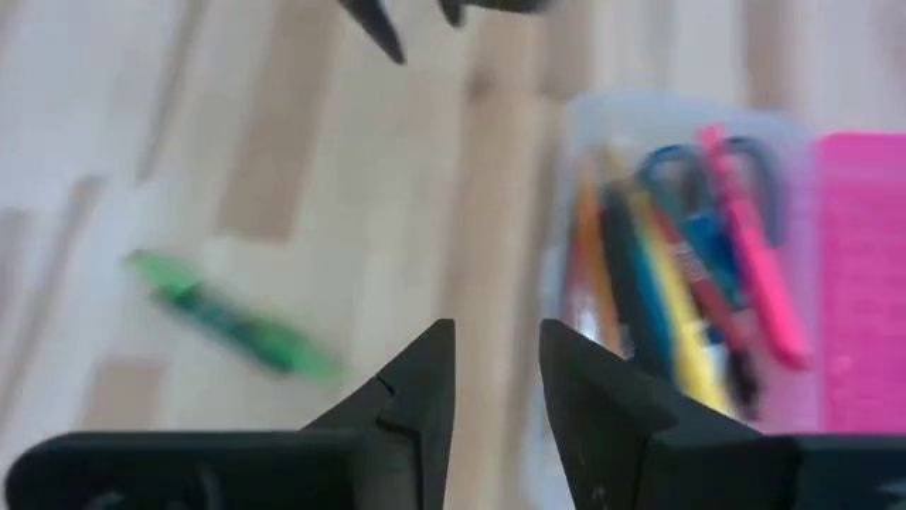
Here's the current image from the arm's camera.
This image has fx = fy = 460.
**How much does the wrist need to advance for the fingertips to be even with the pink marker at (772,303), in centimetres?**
Something like 10.7 cm.

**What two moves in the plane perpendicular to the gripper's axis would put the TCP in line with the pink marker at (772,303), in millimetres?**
It's 145 mm right and 43 mm down in the gripper's frame.

